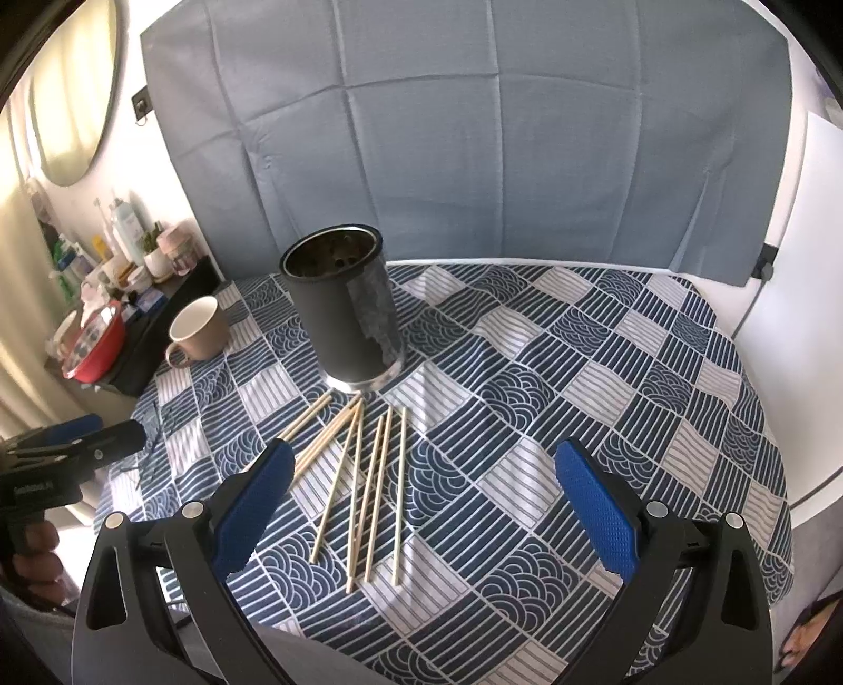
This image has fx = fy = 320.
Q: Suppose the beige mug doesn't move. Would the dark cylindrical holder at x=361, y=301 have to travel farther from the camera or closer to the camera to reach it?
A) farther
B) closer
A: A
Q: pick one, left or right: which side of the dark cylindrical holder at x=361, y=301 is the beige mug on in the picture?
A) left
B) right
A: A
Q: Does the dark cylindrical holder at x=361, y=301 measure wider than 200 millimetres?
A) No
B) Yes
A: A
